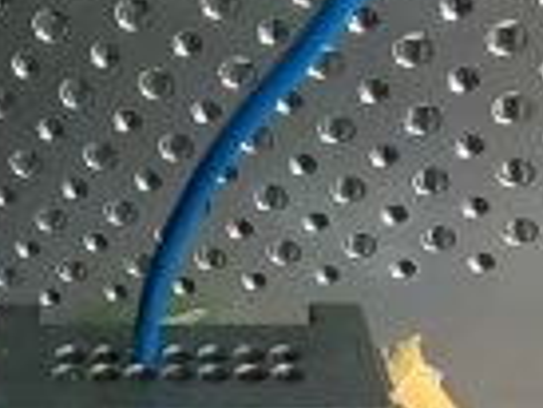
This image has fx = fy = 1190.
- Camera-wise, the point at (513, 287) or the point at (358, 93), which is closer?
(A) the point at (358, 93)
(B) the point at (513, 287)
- A
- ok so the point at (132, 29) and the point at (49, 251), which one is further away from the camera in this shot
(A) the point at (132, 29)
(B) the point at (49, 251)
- B
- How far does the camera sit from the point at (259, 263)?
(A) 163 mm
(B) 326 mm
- B
